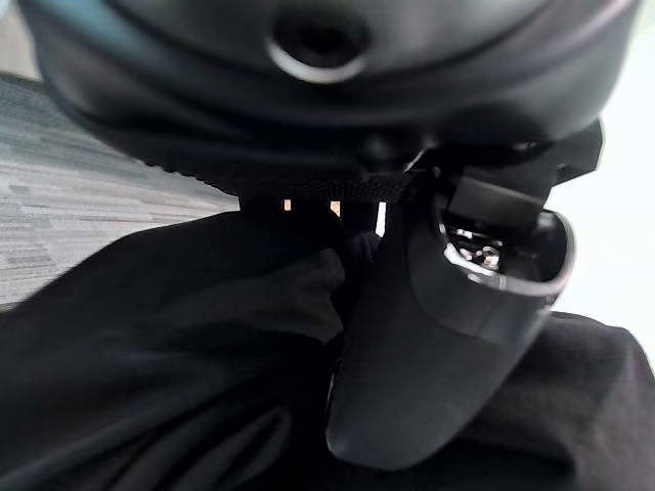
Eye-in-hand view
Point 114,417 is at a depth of 0.092 m.
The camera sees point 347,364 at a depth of 0.094 m.
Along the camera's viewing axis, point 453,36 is 0.043 m out.
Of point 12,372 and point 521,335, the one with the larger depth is point 12,372.
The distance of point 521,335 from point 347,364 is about 0.048 m.
